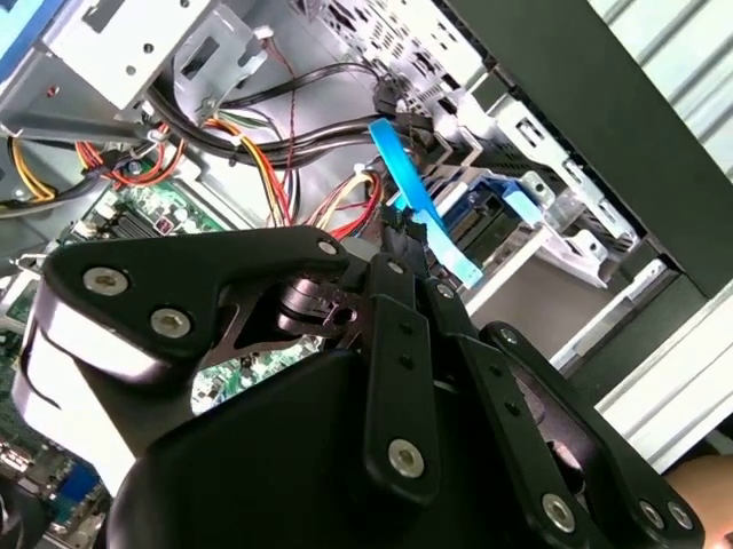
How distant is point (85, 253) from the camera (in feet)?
0.243

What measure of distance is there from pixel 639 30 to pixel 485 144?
215 millimetres

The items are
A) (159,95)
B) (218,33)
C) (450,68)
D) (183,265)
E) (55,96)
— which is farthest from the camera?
(218,33)

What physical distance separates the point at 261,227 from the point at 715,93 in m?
0.364

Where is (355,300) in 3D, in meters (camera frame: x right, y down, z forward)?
(-0.002, 0.007, 0.110)

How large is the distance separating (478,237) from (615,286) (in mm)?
63

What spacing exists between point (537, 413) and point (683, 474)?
446mm

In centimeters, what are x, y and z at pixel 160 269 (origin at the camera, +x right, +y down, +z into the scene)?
(-3.6, 0.0, 8.0)

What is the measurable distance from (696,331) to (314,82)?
381 millimetres

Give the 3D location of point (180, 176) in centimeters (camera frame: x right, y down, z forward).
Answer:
(-13.2, -6.8, 32.3)

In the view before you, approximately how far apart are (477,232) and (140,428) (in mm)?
158

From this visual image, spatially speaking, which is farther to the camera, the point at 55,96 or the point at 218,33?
the point at 218,33

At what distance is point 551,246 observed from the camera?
23.4cm

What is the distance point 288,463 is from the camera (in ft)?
0.207

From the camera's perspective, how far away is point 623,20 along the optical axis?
1.073ft

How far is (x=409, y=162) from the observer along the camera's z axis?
0.551 ft

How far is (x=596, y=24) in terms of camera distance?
15.9cm

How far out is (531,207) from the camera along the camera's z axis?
0.603 ft

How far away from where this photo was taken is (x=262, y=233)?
4.18 inches

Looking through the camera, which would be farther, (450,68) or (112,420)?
(450,68)

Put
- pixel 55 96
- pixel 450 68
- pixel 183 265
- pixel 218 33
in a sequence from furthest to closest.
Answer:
pixel 218 33 > pixel 55 96 > pixel 450 68 > pixel 183 265

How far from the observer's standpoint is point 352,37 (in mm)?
285

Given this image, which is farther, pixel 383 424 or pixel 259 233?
pixel 259 233
